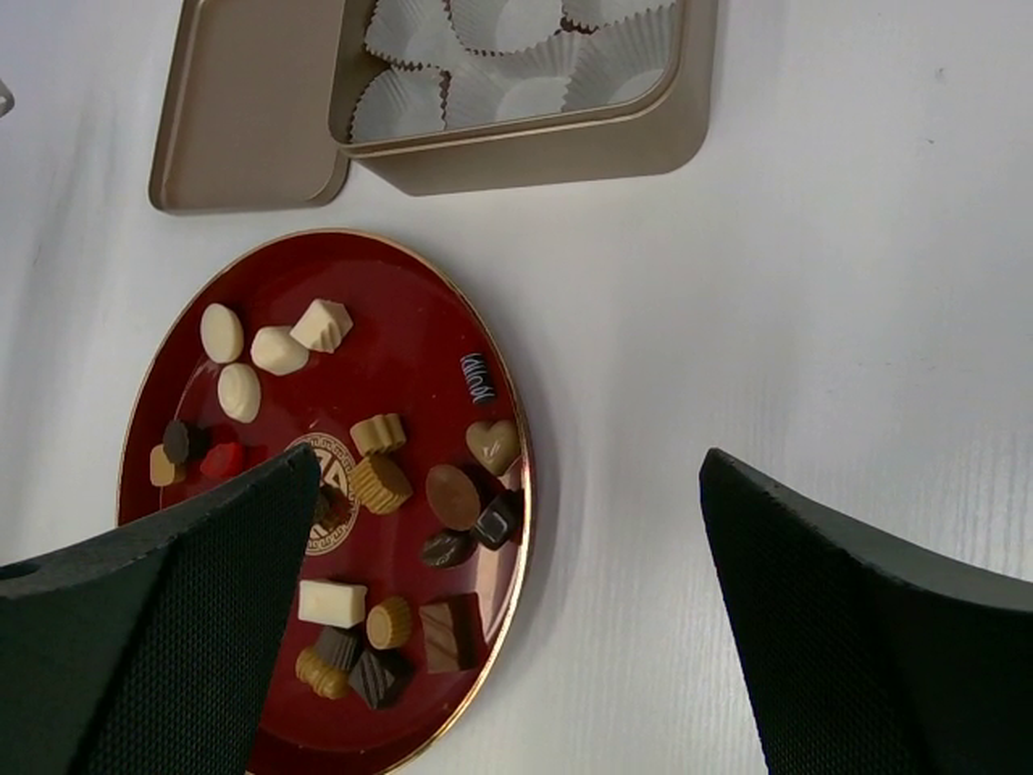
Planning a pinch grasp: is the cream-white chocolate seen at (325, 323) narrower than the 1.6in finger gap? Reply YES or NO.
YES.
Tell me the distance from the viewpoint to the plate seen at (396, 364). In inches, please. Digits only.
13.9
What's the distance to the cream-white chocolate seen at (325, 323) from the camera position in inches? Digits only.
13.8
